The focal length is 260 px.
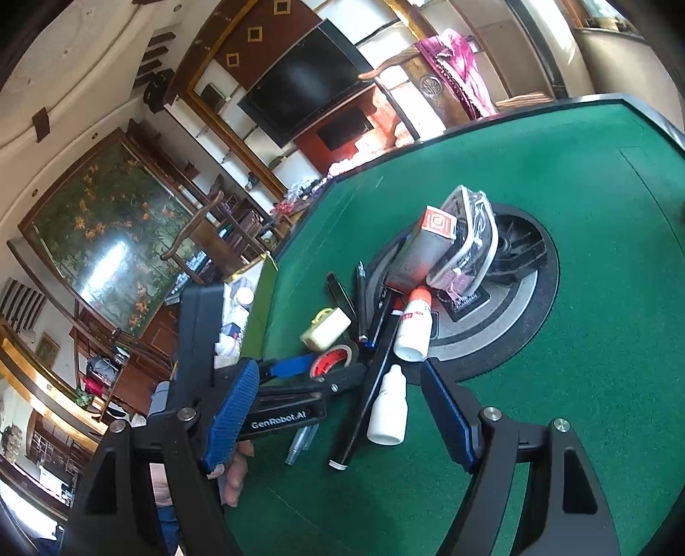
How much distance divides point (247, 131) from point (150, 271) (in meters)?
1.948

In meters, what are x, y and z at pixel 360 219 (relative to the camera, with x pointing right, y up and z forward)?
(0.038, 0.128, 0.459)

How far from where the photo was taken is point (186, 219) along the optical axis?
2.915 metres

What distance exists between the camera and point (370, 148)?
2.136 m

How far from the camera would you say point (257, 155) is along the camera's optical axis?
259.8 cm

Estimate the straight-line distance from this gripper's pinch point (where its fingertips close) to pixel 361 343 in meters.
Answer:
0.120

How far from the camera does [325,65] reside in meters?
1.502

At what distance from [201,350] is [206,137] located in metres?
3.321

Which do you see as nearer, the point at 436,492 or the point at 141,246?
the point at 436,492

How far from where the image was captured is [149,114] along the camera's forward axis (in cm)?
227.6

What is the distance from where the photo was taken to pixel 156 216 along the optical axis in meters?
2.611

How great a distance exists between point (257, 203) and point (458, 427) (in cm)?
330.9

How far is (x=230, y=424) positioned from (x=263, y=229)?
2104 mm

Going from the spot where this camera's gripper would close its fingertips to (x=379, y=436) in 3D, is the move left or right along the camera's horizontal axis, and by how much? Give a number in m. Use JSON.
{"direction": "right", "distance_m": 0.027}

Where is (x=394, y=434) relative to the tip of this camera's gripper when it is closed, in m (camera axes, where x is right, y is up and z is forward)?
(0.036, -0.060, 0.027)

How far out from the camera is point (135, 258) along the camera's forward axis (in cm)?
240.3

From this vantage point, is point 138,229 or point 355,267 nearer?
point 355,267

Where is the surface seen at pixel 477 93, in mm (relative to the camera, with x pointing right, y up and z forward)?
(563, 801, 737)

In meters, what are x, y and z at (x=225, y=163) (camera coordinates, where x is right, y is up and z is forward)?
(-1.351, 1.529, 2.689)

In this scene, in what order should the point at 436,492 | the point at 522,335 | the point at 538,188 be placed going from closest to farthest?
the point at 436,492 → the point at 522,335 → the point at 538,188

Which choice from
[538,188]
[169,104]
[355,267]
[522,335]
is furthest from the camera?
[169,104]

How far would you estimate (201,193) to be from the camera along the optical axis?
303.7cm

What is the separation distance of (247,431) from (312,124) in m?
2.483

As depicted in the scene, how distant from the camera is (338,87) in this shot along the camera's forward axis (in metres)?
1.660

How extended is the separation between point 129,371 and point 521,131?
127.69 inches

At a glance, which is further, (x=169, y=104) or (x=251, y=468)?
(x=169, y=104)

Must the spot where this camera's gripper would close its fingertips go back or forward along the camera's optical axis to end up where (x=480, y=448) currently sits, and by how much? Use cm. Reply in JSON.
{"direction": "back", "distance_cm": 6.9}
